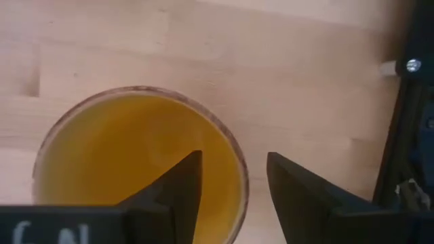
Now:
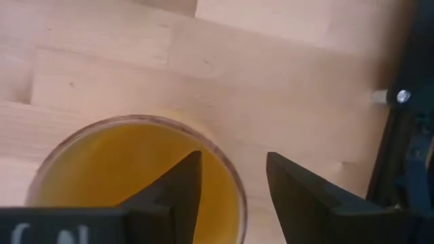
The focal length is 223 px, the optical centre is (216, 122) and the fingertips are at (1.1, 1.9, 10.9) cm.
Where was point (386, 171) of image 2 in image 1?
[399, 144]
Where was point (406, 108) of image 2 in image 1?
[417, 78]
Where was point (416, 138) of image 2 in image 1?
[429, 107]
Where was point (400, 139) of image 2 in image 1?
[412, 110]
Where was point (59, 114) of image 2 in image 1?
[65, 104]
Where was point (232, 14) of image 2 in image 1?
out of view
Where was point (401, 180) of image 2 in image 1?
[414, 154]
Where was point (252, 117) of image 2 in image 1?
[256, 97]
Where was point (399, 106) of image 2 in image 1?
[410, 76]
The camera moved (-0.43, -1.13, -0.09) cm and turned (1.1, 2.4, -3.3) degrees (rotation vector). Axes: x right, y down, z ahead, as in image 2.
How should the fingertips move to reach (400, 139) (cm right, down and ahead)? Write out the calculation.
Match in image 1: (412, 110)
Lens distortion: small
With the camera's turn undone = (412, 110) rotated by (-1.1, -2.4, 3.3) degrees = (396, 125)
Shift in y = 125 − 139 = -14 px
Pixels from centre = 125 − 122 = 3 px
Depth = (focal length × move down − pixels from centre × move ahead) / shift = (223 × (-1.13) − 3 × (-0.09)) / (-14) = (-251.99 − (-0.27)) / (-14) = -251.72 / (-14) = 18.0 cm
Right of the camera ≈ 15.1 cm
Down from the camera ≈ 1.3 cm
From the fingertips = (right, down, depth) − fingertips = (15.1, 1.3, 18.0) − (1.1, 1.9, 10.9) = (14.0, -0.6, 7.1) cm
If I closed now, would that point be between the fingertips? no
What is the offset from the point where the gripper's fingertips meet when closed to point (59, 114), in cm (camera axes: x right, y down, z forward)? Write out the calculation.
Match in image 1: (65, 104)
Lens distortion: small
With the camera's turn undone = (65, 104) rotated by (-1.1, -2.4, 3.3) degrees = (52, 99)
Shift in y = 99 − 114 = -15 px
Pixels from centre = 99 − 122 = -23 px
Depth = (focal length × move down − pixels from centre × move ahead) / shift = (223 × (-1.13) − (-23) × (-0.09)) / (-15) = (-251.99 − 2.07) / (-15) = -254.06 / (-15) = 16.9 cm
Right of the camera = (x − centre x) × depth / focal length = (59 − 216) × 16.9 / 223 = -11.9 cm
Down from the camera = (y − centre y) × depth / focal length = (114 − 122) × 16.9 / 223 = -0.6 cm
From the fingertips = (right, down, depth) − fingertips = (-11.9, -0.6, 16.9) − (1.1, 1.9, 10.9) = (-13.0, -2.5, 6.0) cm
If I closed now, would that point be between the fingertips? no
